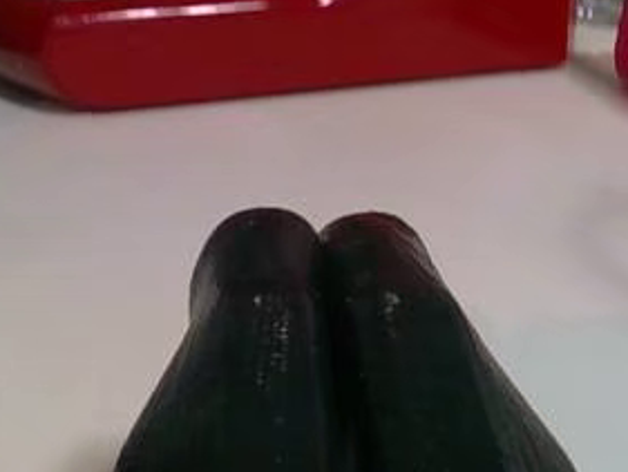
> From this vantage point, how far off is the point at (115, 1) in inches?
12.3
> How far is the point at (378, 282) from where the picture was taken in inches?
3.2
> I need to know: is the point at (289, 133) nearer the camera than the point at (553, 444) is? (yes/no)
No.
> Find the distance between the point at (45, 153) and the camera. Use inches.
11.3
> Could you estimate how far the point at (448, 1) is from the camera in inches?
13.5
